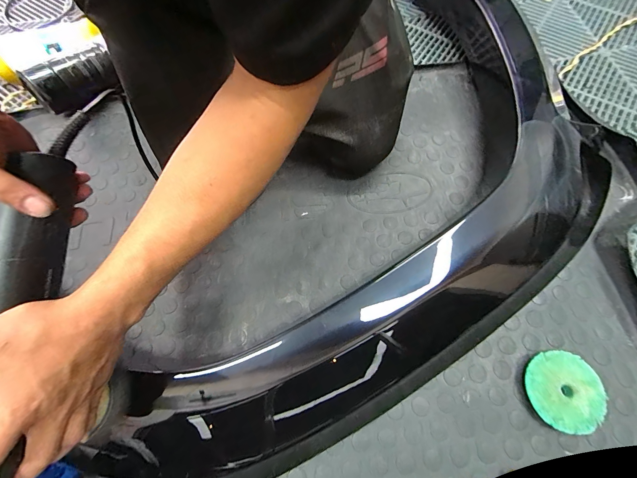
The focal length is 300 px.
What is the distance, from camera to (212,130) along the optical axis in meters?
0.23

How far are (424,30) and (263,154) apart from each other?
669 millimetres

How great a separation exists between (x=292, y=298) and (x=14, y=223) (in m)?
0.32

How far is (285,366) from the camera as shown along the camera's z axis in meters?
0.76

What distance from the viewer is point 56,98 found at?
530 mm

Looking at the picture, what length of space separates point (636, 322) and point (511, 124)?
36.2 centimetres

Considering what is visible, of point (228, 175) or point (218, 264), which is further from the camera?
point (218, 264)

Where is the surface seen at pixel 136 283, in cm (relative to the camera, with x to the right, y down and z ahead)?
(-14.7, 3.6, 24.2)

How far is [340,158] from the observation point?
0.50m

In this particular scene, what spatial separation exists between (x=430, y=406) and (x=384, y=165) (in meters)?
0.39

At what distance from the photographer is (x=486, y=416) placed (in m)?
0.40

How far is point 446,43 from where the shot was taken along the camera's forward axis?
66.0 centimetres

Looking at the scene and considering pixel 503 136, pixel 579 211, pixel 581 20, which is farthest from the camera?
pixel 581 20

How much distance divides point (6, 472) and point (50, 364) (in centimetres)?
10.1

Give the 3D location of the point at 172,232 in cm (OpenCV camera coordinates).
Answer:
(-11.8, -0.5, 24.1)

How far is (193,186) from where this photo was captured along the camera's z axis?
0.768 ft

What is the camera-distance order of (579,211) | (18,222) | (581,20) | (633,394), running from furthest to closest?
(581,20), (579,211), (633,394), (18,222)

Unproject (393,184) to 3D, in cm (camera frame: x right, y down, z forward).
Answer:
(13.4, -9.7, 53.5)

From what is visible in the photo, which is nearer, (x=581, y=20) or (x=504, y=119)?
(x=504, y=119)

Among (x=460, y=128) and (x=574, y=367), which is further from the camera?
(x=460, y=128)

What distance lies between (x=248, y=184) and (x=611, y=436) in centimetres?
54.2

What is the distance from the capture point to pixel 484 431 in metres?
0.39

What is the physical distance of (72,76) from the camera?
1.768 feet
